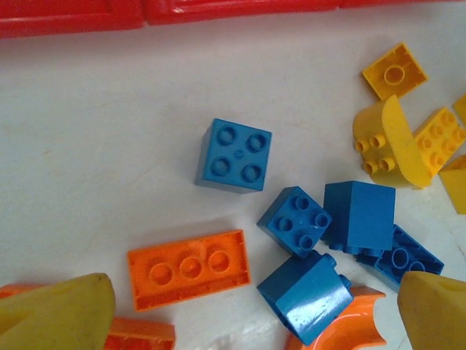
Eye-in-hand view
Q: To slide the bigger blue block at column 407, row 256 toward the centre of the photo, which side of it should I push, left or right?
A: right
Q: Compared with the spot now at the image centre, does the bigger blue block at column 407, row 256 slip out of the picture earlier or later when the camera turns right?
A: later
